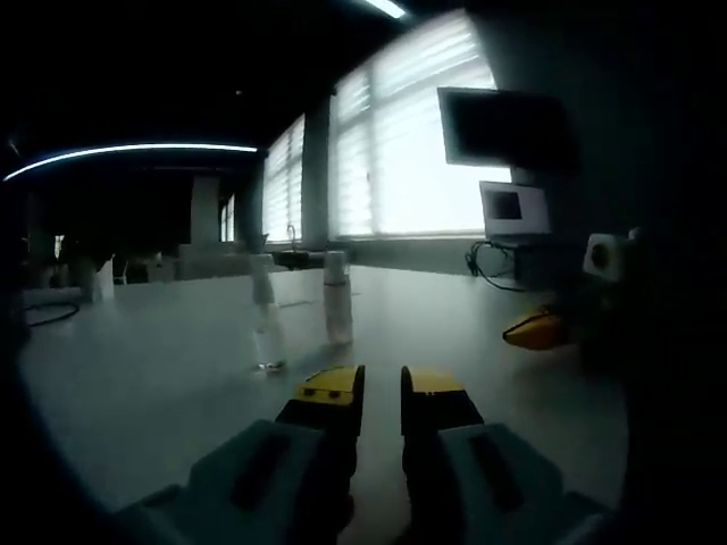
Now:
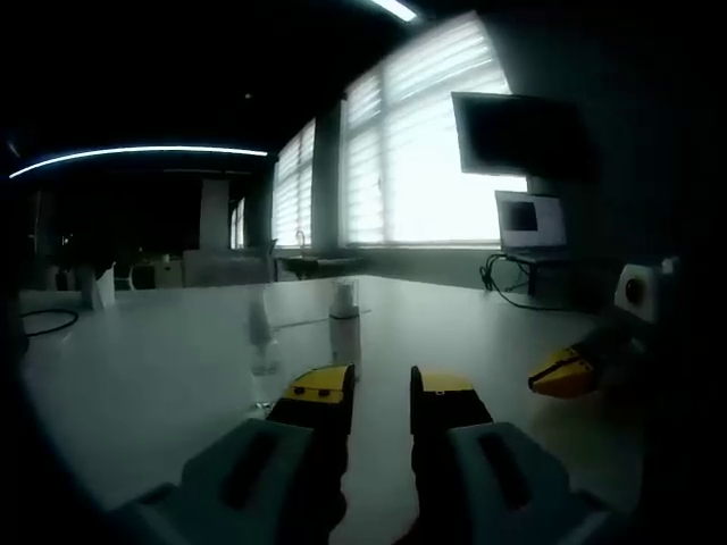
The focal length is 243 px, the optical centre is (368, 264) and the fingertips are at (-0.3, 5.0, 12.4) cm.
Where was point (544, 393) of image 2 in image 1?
[517, 344]
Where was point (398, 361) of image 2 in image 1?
[388, 346]
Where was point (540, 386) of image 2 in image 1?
[512, 337]
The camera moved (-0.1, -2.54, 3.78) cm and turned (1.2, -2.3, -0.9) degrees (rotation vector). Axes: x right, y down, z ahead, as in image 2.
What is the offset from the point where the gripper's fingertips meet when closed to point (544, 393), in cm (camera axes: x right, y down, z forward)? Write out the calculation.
Same point in image 1: (517, 344)
Lens distortion: too large to triangulate
Depth ≈ 13.7 cm
Right of the camera ≈ 14.4 cm
Down from the camera ≈ 10.6 cm
Offset = (right, down, depth) − fingertips = (14.4, 10.6, 13.7) − (-0.3, 5.0, 12.4) = (14.7, 5.6, 1.3) cm
If I closed now, would that point be between the fingertips? no
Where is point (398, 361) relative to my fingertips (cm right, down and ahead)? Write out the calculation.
Same point in image 1: (388, 346)
Lens distortion: too large to triangulate
Depth ≈ 31.7 cm
Right of the camera ≈ 4.1 cm
Down from the camera ≈ 13.6 cm
Offset = (right, down, depth) − fingertips = (4.1, 13.6, 31.7) − (-0.3, 5.0, 12.4) = (4.4, 8.6, 19.3) cm
If I closed now, would that point be between the fingertips? no
